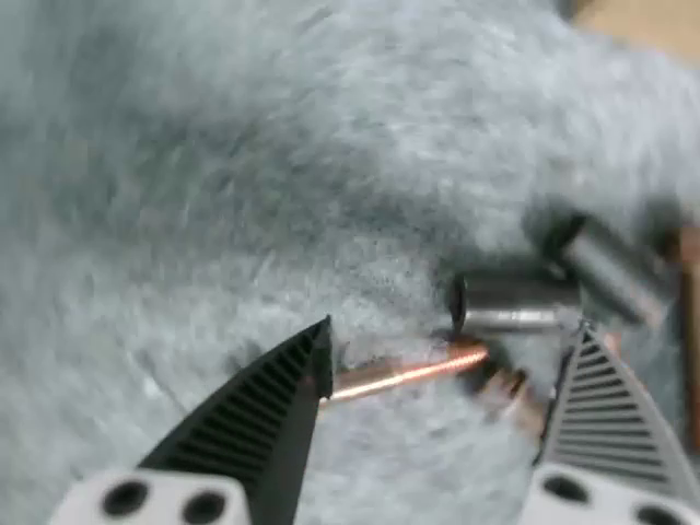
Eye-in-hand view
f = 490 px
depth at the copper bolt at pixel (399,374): 6 inches.
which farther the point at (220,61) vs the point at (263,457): The point at (220,61).
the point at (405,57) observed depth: 6 inches.
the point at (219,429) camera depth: 4 inches.
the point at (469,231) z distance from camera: 6 inches.
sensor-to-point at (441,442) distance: 6 inches.
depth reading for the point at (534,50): 6 inches.
